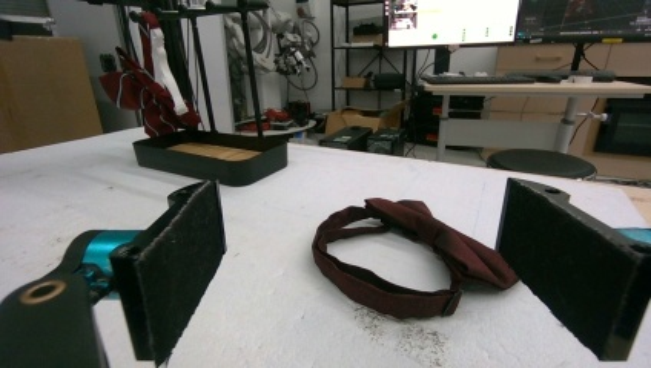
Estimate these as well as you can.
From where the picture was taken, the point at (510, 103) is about 8 feet away.
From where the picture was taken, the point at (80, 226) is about 1 foot away.
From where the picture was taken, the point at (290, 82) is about 12 feet away.
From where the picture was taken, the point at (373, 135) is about 6 feet away.
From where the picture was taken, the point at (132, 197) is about 1 foot away.
